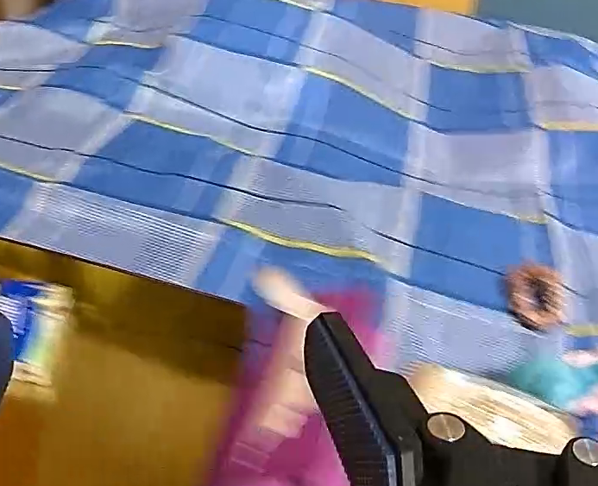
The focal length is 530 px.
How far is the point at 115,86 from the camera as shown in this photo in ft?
2.012

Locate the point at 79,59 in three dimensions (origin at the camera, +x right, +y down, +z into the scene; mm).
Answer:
(-300, -256, 663)

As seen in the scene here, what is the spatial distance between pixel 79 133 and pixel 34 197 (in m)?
0.122

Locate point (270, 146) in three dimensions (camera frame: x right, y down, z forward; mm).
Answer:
(-32, -110, 600)

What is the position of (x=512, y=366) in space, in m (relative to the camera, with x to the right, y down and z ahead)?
(0.178, 0.102, 0.403)

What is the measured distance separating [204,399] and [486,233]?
328 mm

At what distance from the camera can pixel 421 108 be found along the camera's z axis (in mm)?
702

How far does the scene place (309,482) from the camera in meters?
0.191

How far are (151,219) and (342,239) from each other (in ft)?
0.562

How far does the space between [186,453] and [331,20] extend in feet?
2.105

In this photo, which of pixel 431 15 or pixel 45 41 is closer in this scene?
pixel 45 41

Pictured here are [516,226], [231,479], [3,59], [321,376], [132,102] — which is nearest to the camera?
[321,376]

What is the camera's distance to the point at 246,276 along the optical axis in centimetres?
43.4

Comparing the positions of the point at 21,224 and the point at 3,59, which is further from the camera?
the point at 3,59

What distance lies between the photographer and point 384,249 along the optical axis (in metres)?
0.476

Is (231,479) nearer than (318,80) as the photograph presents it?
Yes

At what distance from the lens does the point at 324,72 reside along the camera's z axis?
2.198 feet

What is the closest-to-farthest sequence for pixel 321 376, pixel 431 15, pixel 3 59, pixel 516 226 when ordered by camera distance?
pixel 321 376, pixel 516 226, pixel 3 59, pixel 431 15

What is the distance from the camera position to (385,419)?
0.086 m

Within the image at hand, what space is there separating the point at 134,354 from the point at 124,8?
630 millimetres

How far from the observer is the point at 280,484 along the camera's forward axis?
0.191 metres

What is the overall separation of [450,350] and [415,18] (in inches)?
24.56

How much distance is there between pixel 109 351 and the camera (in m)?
0.358
